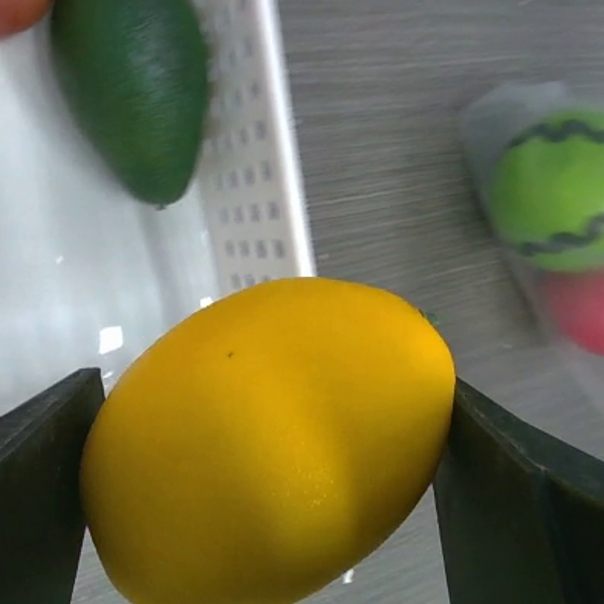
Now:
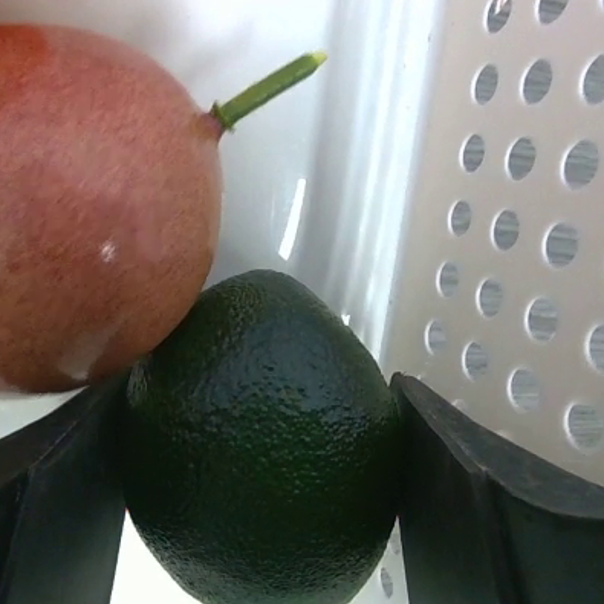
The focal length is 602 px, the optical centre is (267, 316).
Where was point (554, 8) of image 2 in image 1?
out of view
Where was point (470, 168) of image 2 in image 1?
out of view
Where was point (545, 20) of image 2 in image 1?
out of view
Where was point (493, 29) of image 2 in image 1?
out of view
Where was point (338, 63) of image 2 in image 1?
out of view
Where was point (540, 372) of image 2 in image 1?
out of view
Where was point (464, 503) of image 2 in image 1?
on the gripper
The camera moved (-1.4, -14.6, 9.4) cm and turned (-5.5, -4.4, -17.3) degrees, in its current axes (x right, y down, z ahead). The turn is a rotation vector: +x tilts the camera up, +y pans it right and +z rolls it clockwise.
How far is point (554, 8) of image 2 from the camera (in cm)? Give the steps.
Same point in image 1: out of view, so can't triangulate
Depth by eye ≈ 11.4 cm
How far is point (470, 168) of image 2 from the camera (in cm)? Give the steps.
Same point in image 1: out of view, so can't triangulate
Depth by eye ≈ 13.5 cm
